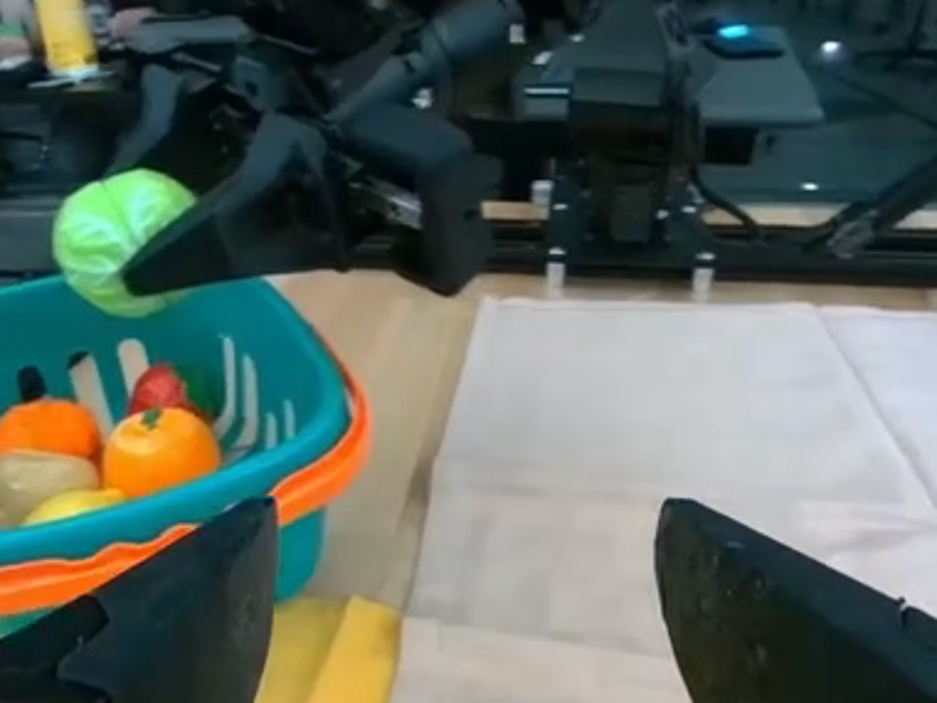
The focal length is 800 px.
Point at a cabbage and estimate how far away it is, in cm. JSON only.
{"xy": [117, 238], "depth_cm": 26.4}
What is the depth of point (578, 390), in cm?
46.5
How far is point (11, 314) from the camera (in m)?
0.40
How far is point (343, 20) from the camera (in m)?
0.28
